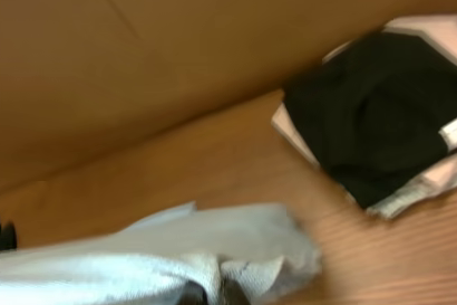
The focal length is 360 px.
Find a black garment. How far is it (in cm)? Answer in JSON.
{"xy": [372, 105], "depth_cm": 43.6}
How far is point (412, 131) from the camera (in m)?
0.425
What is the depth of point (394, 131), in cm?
42.9
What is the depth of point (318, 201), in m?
0.572
